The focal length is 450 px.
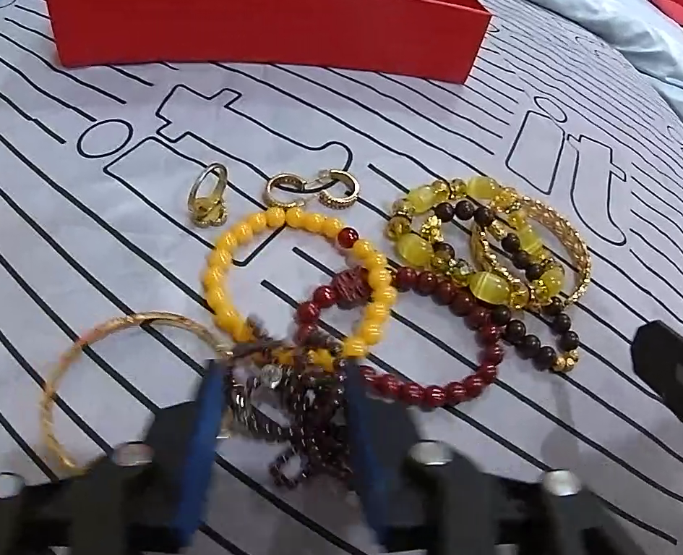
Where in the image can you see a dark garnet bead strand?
(300, 422)

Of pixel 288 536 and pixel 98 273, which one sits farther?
pixel 98 273

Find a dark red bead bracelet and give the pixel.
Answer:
(460, 371)

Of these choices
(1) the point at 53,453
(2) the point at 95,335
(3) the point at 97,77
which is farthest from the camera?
(3) the point at 97,77

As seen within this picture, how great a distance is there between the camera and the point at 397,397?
0.14 metres

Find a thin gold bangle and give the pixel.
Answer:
[66, 360]

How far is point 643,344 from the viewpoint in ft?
0.38

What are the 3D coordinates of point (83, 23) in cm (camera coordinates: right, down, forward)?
(-12.9, -13.1, 17.3)

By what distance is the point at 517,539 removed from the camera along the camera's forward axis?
70 millimetres

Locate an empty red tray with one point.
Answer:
(265, 24)

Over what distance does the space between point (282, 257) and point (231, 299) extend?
25 mm

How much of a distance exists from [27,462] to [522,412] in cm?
16.1

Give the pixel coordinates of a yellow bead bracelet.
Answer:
(232, 239)

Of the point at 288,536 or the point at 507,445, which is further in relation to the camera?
the point at 507,445

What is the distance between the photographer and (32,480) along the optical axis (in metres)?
0.10

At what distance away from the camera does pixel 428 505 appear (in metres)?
0.07

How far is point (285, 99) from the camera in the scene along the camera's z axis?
0.20 meters

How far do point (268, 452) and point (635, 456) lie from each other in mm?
144

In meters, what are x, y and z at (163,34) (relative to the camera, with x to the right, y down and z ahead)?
(-0.089, -0.126, 0.192)

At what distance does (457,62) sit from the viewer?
0.763ft

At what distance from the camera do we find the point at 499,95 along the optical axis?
0.26 m

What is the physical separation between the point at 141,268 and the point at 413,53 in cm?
18.4
